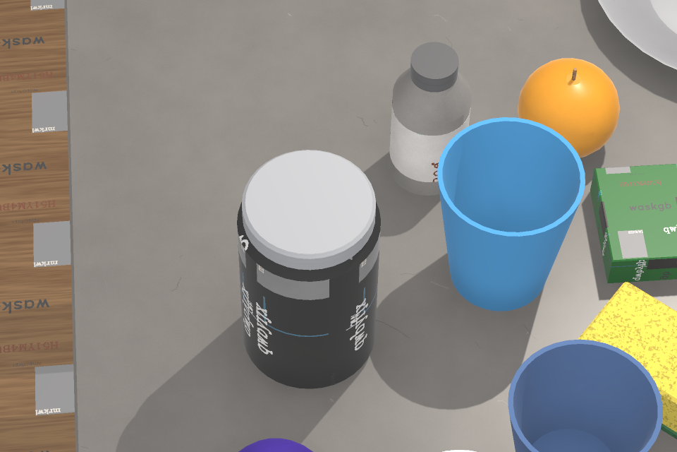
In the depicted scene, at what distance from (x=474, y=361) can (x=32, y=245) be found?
874mm

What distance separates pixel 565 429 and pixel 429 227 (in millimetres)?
171

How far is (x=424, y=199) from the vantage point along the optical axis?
1315mm

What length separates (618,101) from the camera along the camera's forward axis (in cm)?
130.8

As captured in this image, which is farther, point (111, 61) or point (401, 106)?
point (111, 61)

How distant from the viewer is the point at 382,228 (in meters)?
1.301

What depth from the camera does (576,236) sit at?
129.9 cm

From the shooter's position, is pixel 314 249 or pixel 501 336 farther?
pixel 501 336

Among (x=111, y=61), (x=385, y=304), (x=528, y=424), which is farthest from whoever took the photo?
(x=111, y=61)

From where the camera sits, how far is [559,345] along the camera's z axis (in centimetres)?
115.6

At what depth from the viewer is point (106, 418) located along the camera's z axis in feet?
3.994

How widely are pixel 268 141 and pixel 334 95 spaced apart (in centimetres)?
6.0

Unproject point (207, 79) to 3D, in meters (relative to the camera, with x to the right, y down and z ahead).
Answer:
(-0.090, -0.101, 1.371)

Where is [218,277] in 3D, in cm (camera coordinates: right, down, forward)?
(-7.7, 3.3, 127.7)

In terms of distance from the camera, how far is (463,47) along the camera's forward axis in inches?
54.72

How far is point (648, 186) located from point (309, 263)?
0.282 meters

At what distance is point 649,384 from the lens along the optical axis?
1.143 metres
